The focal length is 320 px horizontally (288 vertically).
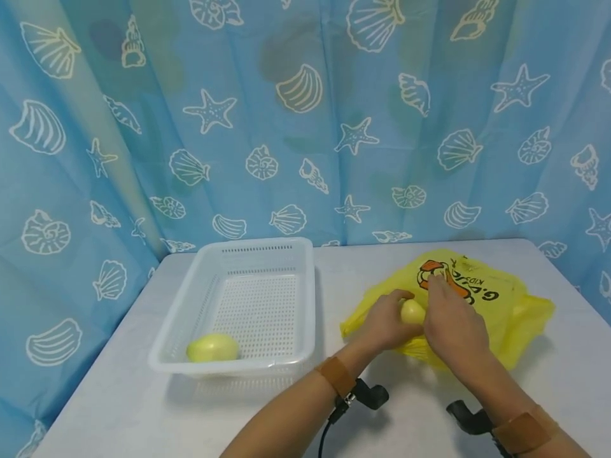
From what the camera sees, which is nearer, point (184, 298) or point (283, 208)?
point (184, 298)

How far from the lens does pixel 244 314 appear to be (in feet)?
2.253

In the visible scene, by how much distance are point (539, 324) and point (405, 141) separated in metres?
0.457

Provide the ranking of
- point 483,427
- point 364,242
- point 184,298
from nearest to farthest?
point 483,427, point 184,298, point 364,242

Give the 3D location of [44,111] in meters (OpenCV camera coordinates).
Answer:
(-0.447, -0.224, 0.562)

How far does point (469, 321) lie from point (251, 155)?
0.554 m

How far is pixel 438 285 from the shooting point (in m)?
0.473

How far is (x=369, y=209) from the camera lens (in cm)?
79.7

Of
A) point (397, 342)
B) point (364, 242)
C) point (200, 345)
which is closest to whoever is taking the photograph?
point (397, 342)

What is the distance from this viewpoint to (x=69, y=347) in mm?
611

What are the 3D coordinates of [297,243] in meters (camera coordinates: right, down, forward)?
(-0.018, 0.038, 0.751)

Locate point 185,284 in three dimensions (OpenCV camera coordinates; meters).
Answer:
(-0.245, 0.127, 0.654)

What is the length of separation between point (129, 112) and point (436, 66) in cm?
62.0

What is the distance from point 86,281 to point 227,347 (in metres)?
0.322

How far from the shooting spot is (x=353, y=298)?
2.414 feet

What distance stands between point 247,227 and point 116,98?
412 millimetres

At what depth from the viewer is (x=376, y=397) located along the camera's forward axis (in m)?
0.446

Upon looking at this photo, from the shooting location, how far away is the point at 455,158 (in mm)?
692

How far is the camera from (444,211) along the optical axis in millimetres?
783

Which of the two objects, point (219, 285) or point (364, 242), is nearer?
point (219, 285)

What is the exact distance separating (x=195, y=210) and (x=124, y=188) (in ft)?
0.562

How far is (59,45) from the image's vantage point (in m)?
0.596
